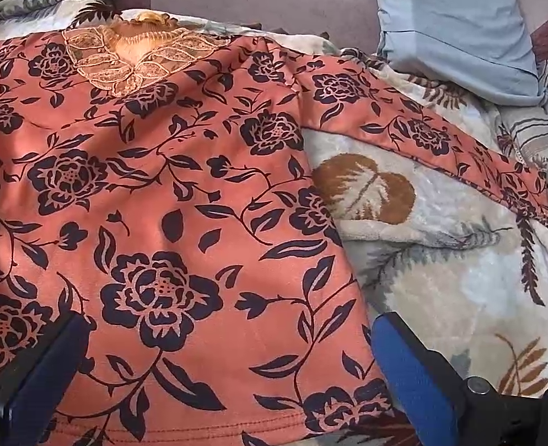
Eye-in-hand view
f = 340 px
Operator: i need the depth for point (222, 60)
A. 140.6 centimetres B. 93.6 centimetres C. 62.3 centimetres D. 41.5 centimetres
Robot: D
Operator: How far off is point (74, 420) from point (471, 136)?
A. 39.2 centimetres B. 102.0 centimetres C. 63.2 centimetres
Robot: C
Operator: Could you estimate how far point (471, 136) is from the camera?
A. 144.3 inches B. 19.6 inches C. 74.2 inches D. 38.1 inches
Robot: B
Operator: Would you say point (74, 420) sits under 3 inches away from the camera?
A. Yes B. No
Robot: B
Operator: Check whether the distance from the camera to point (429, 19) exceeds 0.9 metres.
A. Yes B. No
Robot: B
